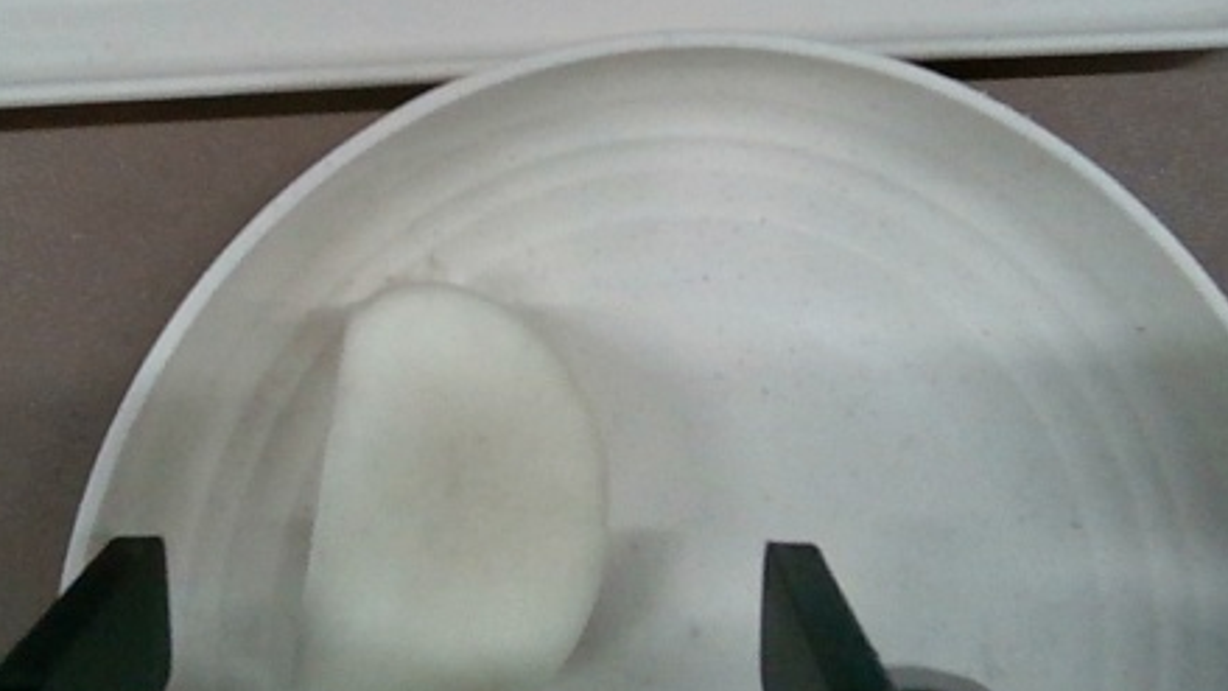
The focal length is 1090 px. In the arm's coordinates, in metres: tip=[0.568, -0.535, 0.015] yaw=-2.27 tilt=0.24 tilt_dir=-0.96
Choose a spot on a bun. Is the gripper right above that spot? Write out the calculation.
Bun: pixel (454, 499)
Spot straight below the gripper: (463, 612)
Gap right in the image ≈ -0.001 m
Gap up in the image ≈ 0.017 m
Image right, in the arm's axes = (cos(yaw), sin(yaw)) = (cos(-2.27), sin(-2.27)) = (-0.644, -0.765)
Image up, in the arm's axes = (-sin(yaw), cos(yaw)) = (0.765, -0.644)
Move = gap right · image right + gap up · image up = -0.001 · (-0.644, -0.765) + 0.017 · (0.765, -0.644) = (0.014, -0.010) m
Goal = tip + move = (0.568, -0.535) + (0.014, -0.010) = (0.582, -0.545) m
Length of the move = √(0.014² + (-0.010)²) = 0.017 m
Lined up (within 0.02 m)? 0.017 < 0.02, so yes
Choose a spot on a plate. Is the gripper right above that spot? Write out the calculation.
Plate: pixel (972, 362)
Spot straight below the gripper: (463, 612)
Gap right in the image ≈ 0.086 m
Gap up in the image ≈ 0.036 m
Image right, in the arm's axes = (cos(yaw), sin(yaw)) = (cos(-2.27), sin(-2.27)) = (-0.644, -0.765)
Image up, in the arm's axes = (-sin(yaw), cos(yaw)) = (0.765, -0.644)
Move = gap right · image right + gap up · image up = 0.086 · (-0.644, -0.765) + 0.036 · (0.765, -0.644) = (-0.028, -0.089) m
Goal = tip + move = (0.568, -0.535) + (-0.028, -0.089) = (0.540, -0.624) m
Length of the move = √((-0.028)² + (-0.089)²) = 0.093 m
Lined up (within 0.02 m)? 0.093 ≥ 0.02, so no
